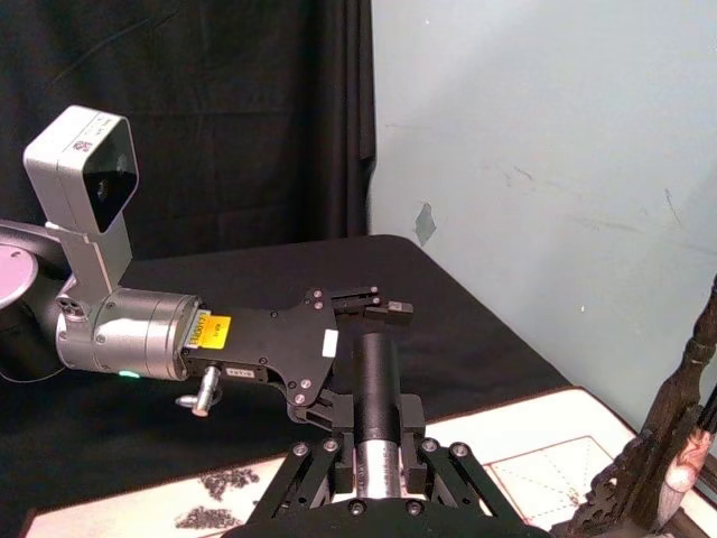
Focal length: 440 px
Of the spot at pixel <427, 379> and the spot at pixel <484, 322>, the one with the larger depth is the spot at pixel <484, 322>.
Measured from the camera, the spot at pixel <428, 120> is 0.66m away.
From the camera's viewpoint, the farther of the spot at pixel <55, 145> and the spot at pixel <266, 66> is the spot at pixel <266, 66>.
